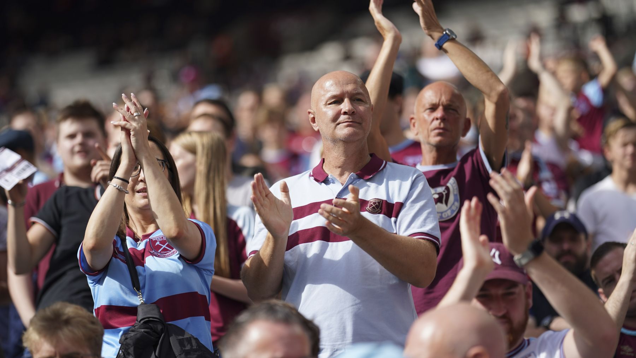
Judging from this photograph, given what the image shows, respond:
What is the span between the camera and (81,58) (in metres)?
48.6

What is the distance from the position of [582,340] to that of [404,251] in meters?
0.80

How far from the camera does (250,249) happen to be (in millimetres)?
6953

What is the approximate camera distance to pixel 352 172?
6.78 meters

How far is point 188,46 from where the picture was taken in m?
44.3

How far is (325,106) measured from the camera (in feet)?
22.4

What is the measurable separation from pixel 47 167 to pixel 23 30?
1388 inches

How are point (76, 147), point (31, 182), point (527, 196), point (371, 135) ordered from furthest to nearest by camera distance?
point (31, 182) > point (76, 147) > point (371, 135) > point (527, 196)

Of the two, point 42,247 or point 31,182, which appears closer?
point 42,247

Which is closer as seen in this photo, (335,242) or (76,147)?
(335,242)

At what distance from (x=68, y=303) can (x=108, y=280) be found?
11.6 inches

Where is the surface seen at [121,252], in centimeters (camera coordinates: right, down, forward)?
(-88, 33, 670)

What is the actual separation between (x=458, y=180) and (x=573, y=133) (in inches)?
326

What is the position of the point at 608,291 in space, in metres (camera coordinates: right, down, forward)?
(1.52, 0.59, 7.82)

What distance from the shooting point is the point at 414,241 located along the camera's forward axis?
6.17 meters

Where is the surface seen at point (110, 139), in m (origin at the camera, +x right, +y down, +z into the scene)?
(-1.40, -0.27, 10.12)

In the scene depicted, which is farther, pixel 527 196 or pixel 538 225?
pixel 538 225

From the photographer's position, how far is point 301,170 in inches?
643

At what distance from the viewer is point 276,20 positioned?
44.0 m

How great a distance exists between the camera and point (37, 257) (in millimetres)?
8578

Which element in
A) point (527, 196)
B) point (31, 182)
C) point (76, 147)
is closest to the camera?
point (527, 196)

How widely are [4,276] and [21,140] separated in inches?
38.3

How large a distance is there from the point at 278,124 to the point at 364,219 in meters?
11.0
